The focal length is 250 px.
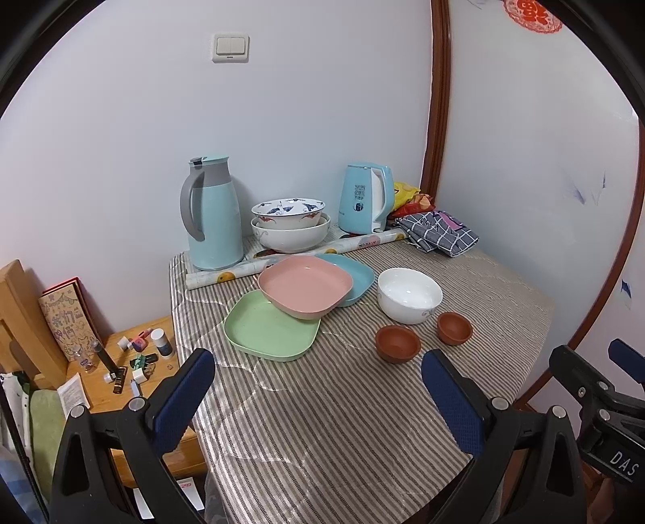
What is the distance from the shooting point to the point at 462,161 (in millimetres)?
778

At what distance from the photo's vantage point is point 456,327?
15.58 inches

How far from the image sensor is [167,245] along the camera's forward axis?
547 millimetres

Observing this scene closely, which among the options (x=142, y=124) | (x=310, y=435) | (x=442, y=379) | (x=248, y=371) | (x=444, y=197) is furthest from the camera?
(x=444, y=197)

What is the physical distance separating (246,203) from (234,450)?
1.861ft

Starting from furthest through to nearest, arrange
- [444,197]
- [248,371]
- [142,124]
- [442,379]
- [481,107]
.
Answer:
[444,197], [481,107], [142,124], [248,371], [442,379]

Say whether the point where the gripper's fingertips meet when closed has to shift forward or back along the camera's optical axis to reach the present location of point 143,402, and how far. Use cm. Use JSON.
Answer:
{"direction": "back", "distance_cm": 6.9}

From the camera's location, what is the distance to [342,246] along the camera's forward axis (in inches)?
23.84

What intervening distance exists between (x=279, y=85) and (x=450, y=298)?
66.5 cm

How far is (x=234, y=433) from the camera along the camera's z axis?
0.805 feet

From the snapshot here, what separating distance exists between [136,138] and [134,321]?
19.59 inches

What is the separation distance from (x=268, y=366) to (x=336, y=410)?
116 mm

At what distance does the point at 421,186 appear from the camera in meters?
0.946

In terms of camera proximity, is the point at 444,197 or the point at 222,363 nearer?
the point at 222,363

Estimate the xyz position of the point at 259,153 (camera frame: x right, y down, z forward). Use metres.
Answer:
(-0.152, -0.323, 0.562)

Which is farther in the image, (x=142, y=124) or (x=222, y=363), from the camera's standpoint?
(x=142, y=124)

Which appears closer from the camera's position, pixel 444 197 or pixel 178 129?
pixel 178 129

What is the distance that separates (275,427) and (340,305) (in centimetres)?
24.0

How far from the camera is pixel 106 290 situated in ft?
1.606

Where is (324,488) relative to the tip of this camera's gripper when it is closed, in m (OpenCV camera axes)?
(0.007, 0.191, 0.068)

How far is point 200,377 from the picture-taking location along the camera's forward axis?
0.290 ft

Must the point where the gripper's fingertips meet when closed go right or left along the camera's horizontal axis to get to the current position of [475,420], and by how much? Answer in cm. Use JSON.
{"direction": "right", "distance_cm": 5.2}

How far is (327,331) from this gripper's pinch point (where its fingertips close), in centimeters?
27.4

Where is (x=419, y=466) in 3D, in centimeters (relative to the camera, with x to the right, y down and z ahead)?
(12.2, 22.3, 21.7)

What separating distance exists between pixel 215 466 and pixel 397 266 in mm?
550

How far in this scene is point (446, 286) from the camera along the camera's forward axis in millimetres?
528

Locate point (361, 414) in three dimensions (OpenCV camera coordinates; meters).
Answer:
(0.055, 0.172, 0.281)
